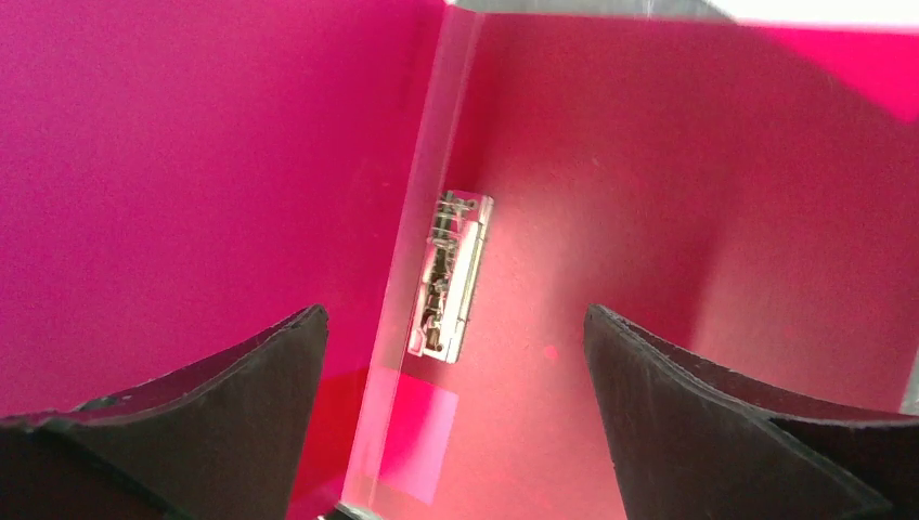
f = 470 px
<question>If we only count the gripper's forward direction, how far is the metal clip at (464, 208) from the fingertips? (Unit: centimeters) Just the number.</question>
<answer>12</answer>
